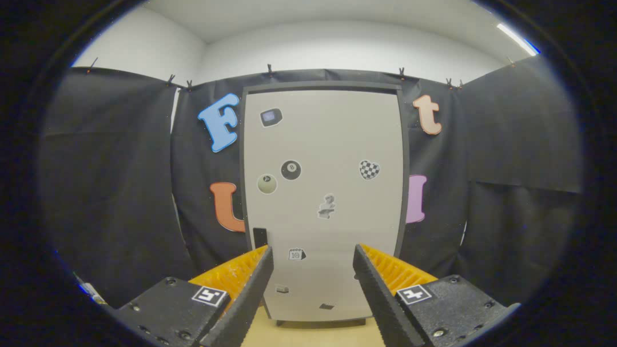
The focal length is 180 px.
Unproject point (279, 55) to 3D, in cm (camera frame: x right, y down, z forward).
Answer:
(-19.8, -94.5, 101.8)

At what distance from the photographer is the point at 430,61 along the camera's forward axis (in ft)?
2.879

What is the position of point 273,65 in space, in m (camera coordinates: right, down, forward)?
(-0.233, -0.835, 1.017)

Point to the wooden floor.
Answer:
[313,344]

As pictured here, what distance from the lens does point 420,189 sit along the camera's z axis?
831mm

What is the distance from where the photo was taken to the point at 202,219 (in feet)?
2.961

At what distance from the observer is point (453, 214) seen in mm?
778

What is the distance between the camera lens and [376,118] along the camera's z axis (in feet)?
1.223

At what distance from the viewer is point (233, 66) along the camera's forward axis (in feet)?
3.462

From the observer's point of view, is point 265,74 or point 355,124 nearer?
point 355,124

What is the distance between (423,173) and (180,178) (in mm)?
1352

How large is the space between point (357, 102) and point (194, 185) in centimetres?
96.7

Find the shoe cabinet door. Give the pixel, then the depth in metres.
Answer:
(325, 196), 0.380 metres

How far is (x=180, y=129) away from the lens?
904 mm

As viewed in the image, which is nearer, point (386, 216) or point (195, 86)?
point (386, 216)

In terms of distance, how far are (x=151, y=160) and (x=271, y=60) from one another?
3.456 feet

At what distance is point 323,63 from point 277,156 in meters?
0.981

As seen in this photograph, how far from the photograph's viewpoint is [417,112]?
81.1 cm

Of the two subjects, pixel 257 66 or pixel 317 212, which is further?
pixel 257 66
